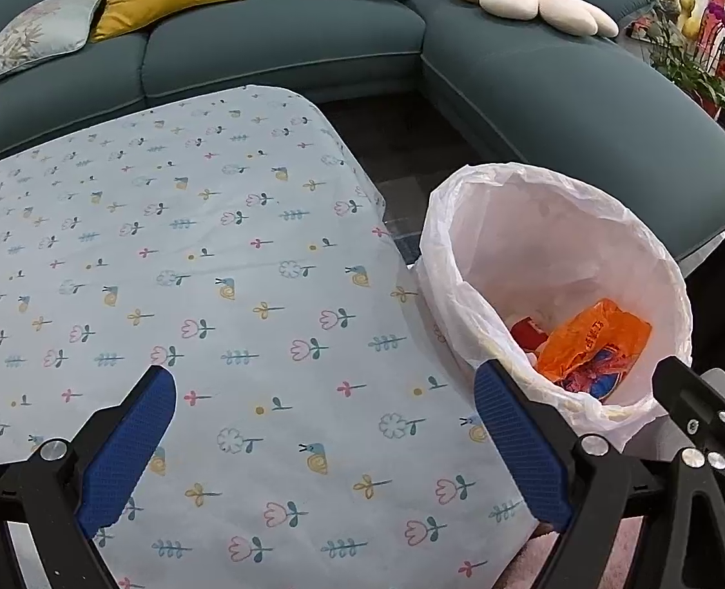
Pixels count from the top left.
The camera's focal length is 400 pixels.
Taking depth into account, the teal sectional sofa at pixel <255, 40> and the flowered tablecloth at pixel <126, 272> are 701mm apart.
The z-distance from the camera to the orange wrapper at pixel <594, 340> is 340mm.
From the lens, the point at <413, 579> is about 179mm away.
From the viewpoint of this photo, the teal sectional sofa at pixel <255, 40> is 721mm away.
In this image, the depth of the flowered tablecloth at pixel <126, 272> is roughly 280mm.
The white liner at pixel <566, 220> appears at a camera distance of 370mm.
A string stretched from the orange wrapper at pixel <594, 340> to the white liner at pixel <566, 220> would measure 126mm.
